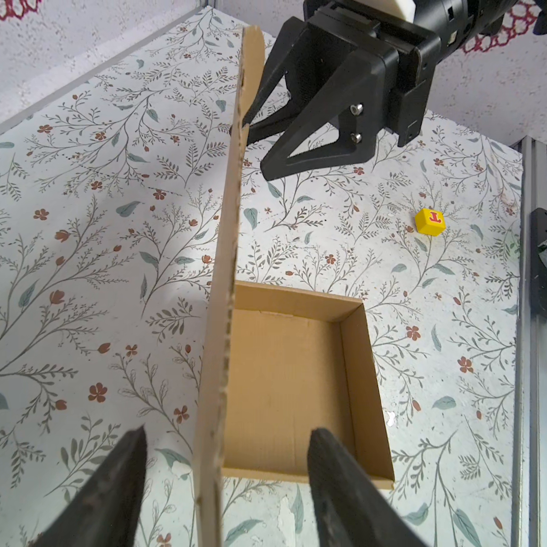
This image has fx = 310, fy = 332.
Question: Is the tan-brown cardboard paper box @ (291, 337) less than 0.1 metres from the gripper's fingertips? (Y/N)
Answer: N

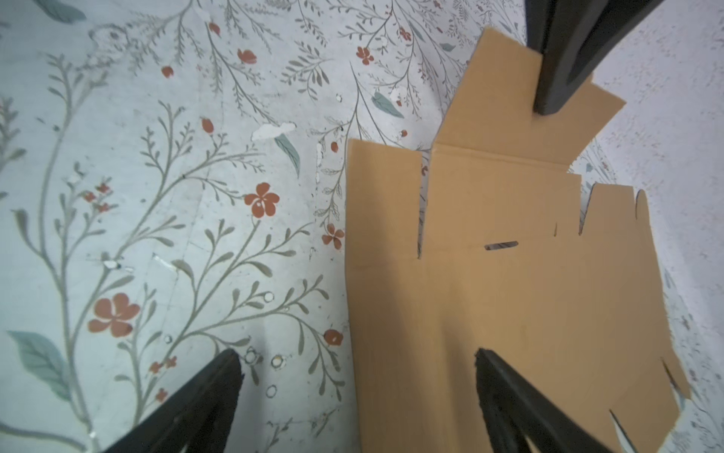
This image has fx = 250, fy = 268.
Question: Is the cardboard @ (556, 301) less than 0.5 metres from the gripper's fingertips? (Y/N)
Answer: Y

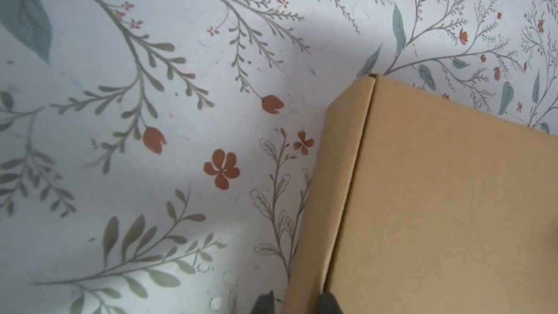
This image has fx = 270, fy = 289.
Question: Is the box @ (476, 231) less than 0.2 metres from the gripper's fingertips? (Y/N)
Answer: Y

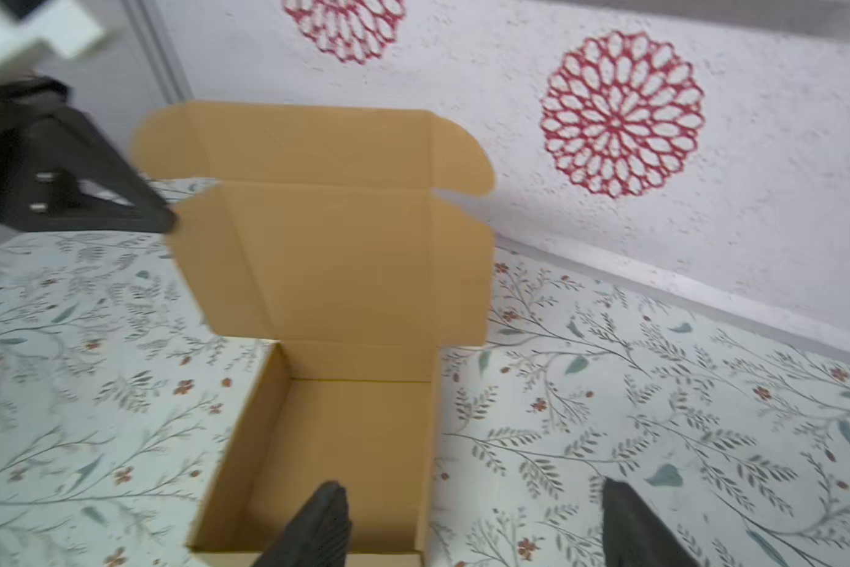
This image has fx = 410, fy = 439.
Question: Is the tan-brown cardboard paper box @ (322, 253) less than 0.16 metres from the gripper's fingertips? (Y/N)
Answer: N

